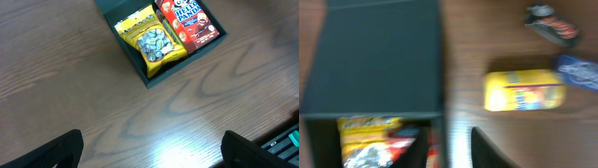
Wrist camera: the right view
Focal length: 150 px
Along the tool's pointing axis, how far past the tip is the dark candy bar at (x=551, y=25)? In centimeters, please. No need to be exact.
16
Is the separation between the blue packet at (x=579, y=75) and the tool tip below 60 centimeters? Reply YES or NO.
YES
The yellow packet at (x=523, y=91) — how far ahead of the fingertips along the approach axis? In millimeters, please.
102
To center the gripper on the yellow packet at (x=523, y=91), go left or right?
right
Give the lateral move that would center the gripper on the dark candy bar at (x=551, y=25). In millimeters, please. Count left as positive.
-147
